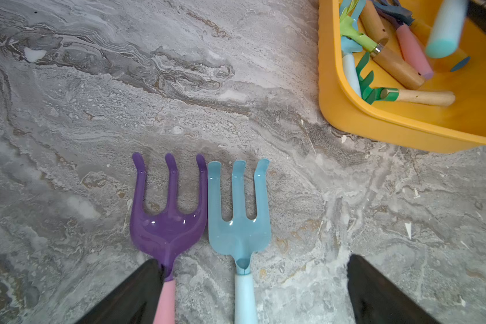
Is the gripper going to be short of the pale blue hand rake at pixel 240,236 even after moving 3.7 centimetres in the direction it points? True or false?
true
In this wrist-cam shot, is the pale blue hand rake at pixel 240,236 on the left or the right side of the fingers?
Looks like left.
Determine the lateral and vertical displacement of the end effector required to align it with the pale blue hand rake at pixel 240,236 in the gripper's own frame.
Shift 1.4 centimetres to the left and 6.7 centimetres down.
